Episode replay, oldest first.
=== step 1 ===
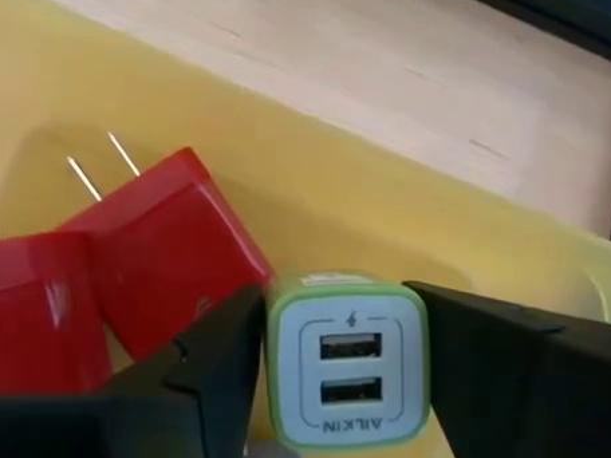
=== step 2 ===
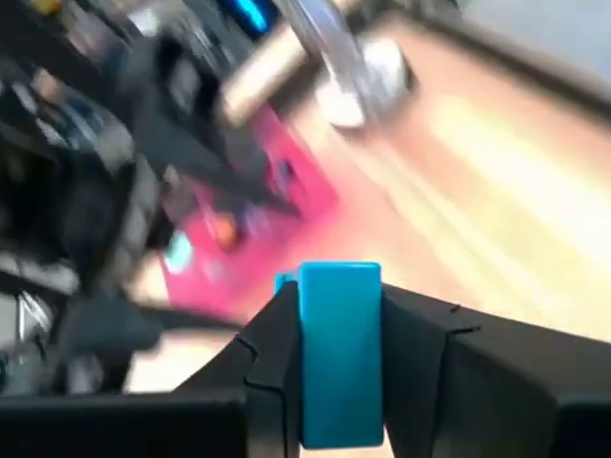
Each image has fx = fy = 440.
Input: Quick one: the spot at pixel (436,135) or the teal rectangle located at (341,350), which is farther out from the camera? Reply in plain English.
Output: The spot at pixel (436,135).
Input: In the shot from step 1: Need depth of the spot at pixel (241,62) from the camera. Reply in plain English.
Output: 14.8 cm.
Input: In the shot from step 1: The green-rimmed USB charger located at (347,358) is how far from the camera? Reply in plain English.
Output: 8.4 cm, roughly.
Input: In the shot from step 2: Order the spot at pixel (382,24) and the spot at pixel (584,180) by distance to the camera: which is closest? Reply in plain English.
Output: The closer one is the spot at pixel (584,180).
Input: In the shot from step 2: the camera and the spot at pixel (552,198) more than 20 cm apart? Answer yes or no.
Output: yes
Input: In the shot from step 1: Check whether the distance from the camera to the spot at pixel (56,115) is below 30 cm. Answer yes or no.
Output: yes
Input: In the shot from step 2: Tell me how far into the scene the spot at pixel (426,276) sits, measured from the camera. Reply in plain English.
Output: Maybe 44.7 cm.
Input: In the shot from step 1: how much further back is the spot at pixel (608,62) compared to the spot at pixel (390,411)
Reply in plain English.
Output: Something like 9.1 cm.
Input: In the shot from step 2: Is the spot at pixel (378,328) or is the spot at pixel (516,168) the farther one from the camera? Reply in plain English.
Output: the spot at pixel (516,168)
